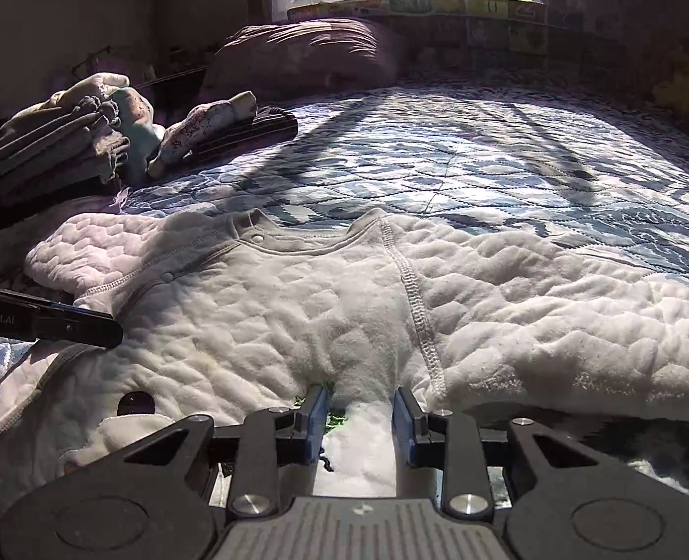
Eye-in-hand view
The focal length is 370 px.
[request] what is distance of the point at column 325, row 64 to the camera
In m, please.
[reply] 1.110 metres
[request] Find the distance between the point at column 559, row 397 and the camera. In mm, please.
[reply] 136 millimetres
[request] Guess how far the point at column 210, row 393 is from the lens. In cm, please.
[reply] 16.2 centimetres
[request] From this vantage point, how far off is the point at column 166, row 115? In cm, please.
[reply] 143.4 centimetres
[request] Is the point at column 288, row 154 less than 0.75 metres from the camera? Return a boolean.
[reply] true
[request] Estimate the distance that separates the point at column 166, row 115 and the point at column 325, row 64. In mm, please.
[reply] 806 millimetres
